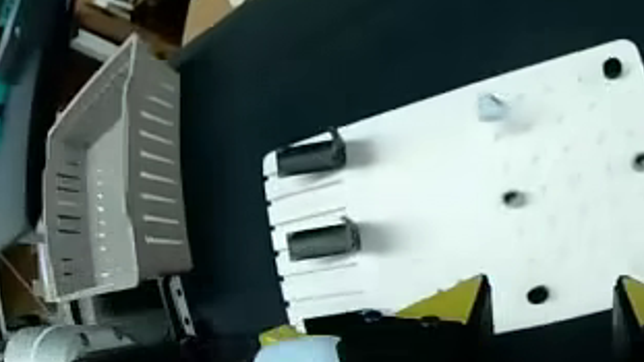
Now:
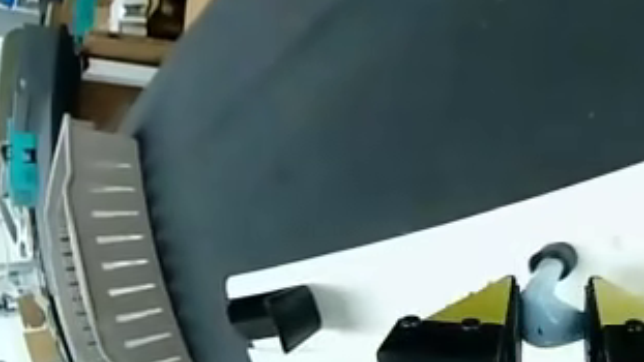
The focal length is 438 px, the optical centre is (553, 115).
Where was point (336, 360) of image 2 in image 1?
[350, 189]
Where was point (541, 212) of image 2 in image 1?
[480, 88]
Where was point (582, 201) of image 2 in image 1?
[500, 82]
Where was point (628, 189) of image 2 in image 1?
[527, 74]
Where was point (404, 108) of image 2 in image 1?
[423, 43]
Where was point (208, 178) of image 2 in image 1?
[263, 91]
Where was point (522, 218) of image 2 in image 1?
[470, 91]
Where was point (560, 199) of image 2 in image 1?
[496, 79]
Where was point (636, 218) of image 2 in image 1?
[530, 87]
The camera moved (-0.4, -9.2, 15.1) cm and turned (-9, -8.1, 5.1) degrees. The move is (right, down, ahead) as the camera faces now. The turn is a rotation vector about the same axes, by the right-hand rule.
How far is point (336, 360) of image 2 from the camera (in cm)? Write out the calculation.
Match in image 1: (350, 189)
Lens distortion: too large to triangulate
Depth by eye ≈ 15.5 cm
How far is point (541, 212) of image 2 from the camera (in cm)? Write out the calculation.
Match in image 1: (480, 88)
Lens distortion: small
Corrected for the turn = (480, 88) rotated by (9, 8.1, -5.1) degrees = (537, 22)
Shift in y = 22 - 212 = -190 px
Pixels from centre = 22 - 115 = -93 px
Depth = (focal length × move down - pixels from centre × move ahead) / shift = (438 × (-9.2) - (-93) × 15.1) / (-190) = (-4029.6 - (-1404.3)) / (-190) = -2625.3 / (-190) = 13.8 cm
